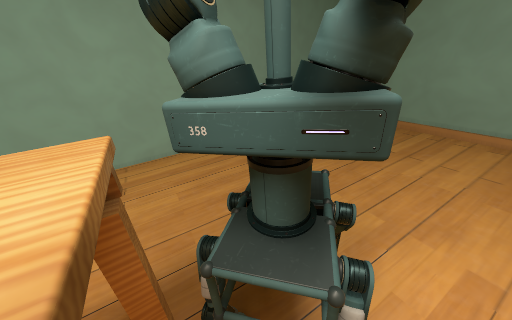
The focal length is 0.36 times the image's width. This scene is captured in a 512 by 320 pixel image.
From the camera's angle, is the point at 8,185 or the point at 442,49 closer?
the point at 8,185

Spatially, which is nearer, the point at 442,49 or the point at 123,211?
the point at 123,211

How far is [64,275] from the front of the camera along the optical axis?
130 millimetres

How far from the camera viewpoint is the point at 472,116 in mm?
2035

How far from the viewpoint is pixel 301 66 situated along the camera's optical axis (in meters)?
0.349

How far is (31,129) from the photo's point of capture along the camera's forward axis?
5.572ft

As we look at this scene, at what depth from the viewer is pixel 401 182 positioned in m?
1.520

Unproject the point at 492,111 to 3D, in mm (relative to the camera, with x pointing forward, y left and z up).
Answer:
(1910, -2259, 463)

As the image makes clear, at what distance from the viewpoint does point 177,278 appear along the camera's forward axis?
0.950m

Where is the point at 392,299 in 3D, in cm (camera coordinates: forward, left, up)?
(80.1, -54.7, -55.9)

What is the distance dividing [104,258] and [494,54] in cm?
306.3

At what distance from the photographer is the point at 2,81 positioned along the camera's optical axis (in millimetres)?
1532

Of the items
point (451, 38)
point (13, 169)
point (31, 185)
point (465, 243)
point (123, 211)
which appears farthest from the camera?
point (451, 38)

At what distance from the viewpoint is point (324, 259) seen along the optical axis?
0.431 metres

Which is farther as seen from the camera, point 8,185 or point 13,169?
point 13,169

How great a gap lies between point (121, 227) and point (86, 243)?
28.5cm

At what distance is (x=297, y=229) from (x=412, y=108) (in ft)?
9.193

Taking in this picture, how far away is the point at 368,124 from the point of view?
27.8 cm

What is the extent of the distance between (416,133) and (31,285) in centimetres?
311.1

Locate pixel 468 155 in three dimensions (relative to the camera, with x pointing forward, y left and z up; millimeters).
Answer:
(1823, -1938, 41)

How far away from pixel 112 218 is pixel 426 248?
1324 mm

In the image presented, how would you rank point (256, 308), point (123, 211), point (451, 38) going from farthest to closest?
point (451, 38) > point (256, 308) > point (123, 211)

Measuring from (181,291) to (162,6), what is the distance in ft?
3.369
